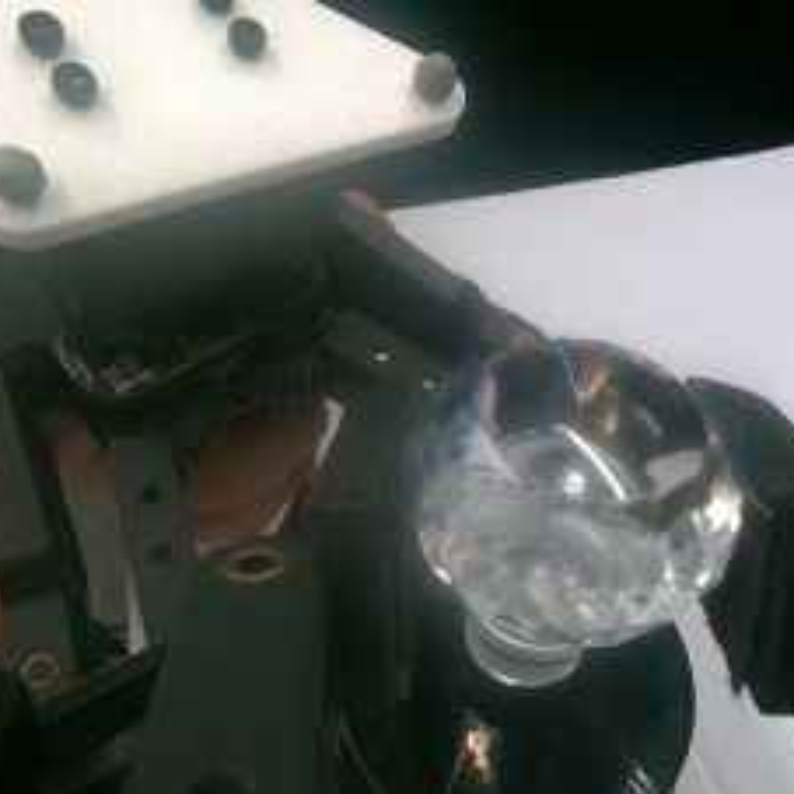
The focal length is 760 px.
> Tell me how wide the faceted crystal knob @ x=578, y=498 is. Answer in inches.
1.3 inches
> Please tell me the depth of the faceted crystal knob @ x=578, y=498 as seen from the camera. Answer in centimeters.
7.8 centimeters
